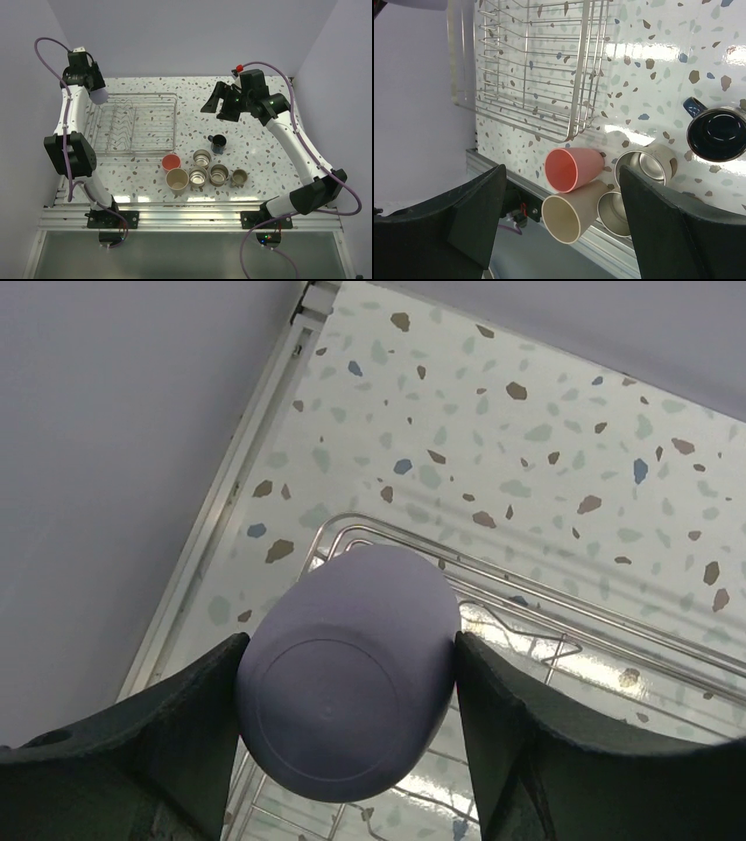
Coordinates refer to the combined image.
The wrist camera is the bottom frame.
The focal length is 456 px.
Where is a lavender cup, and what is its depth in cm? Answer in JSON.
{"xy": [347, 684], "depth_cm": 11.2}
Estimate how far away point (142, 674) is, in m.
0.373
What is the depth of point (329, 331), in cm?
38.5
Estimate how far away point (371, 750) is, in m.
0.113
